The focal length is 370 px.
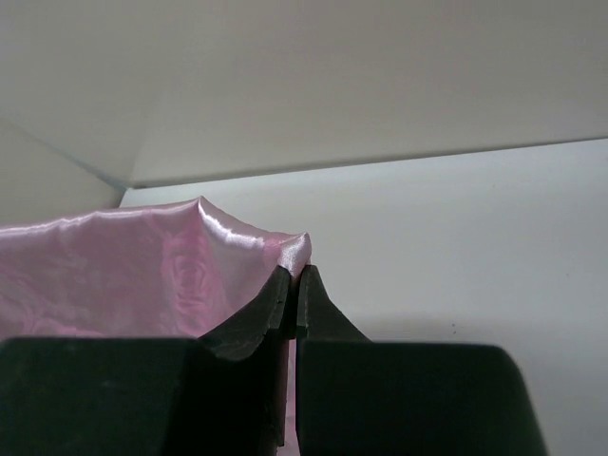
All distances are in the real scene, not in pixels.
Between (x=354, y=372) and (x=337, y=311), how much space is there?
0.07 metres

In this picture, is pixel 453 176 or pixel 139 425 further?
pixel 453 176

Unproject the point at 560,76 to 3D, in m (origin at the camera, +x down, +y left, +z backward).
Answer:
(-0.180, -0.300, -0.447)

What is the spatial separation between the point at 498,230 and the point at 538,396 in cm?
22.0

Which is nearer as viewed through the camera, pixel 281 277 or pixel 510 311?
pixel 281 277

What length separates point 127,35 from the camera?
48.3 centimetres

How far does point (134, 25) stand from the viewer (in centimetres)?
46.6

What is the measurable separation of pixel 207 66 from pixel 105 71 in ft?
0.56

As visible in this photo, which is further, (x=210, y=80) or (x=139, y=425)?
(x=210, y=80)

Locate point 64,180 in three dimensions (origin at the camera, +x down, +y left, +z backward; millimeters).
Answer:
(-102, 572, -849)

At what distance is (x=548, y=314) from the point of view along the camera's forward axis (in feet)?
1.52

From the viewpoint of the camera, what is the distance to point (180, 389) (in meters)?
0.04

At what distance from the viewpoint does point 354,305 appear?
56.5 centimetres

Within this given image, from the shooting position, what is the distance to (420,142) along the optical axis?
61.2 centimetres

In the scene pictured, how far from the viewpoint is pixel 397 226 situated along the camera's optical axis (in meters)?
0.60

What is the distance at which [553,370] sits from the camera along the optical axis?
1.427ft

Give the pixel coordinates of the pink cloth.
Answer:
[142, 271]

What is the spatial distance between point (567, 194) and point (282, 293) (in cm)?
55.5
